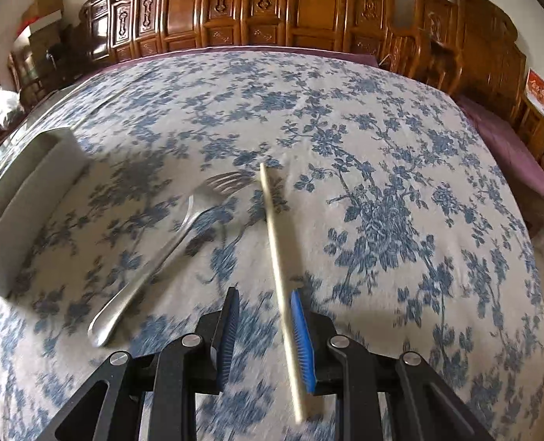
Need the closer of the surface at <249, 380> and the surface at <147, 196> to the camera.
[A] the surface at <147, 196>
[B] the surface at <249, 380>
B
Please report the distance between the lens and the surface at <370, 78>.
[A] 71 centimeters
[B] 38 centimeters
B
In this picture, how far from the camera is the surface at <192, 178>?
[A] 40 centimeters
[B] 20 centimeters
B
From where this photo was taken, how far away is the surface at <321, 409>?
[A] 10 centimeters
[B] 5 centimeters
A
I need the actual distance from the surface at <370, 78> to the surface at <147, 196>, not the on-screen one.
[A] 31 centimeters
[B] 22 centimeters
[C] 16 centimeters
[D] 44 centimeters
D
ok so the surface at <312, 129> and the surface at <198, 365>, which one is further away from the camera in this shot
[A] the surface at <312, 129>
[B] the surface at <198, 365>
A
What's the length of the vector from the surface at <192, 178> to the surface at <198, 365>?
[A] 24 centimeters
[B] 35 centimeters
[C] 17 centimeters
C
